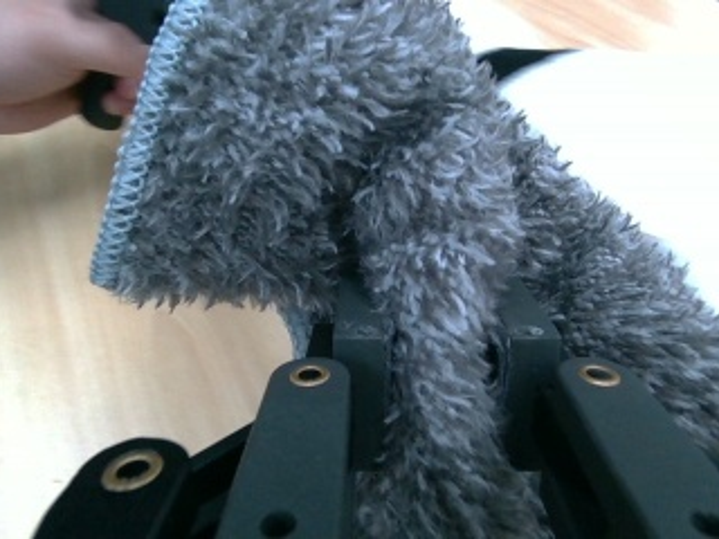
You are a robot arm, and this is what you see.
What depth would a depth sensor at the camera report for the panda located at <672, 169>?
Roughly 284 mm

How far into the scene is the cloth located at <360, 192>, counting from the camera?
Roughly 89 mm

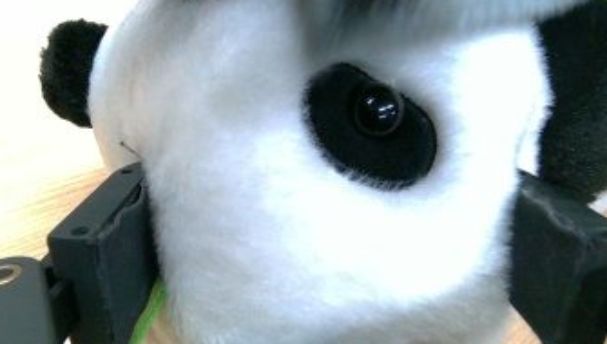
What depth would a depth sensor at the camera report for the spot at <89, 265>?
Roughly 65 mm

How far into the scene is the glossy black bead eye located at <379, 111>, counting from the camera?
Roughly 83 mm

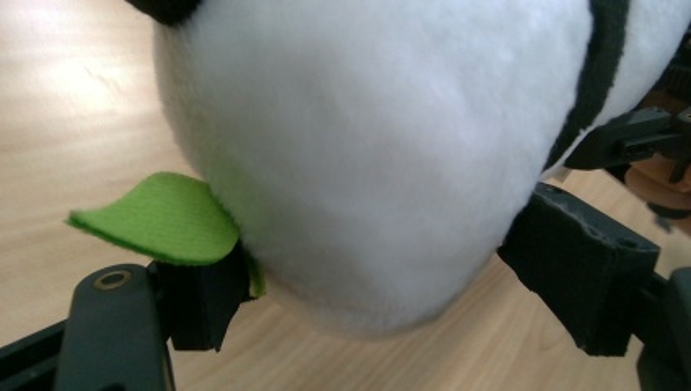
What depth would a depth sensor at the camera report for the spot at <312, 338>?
Roughly 179 mm

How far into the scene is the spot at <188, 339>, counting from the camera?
Roughly 74 mm

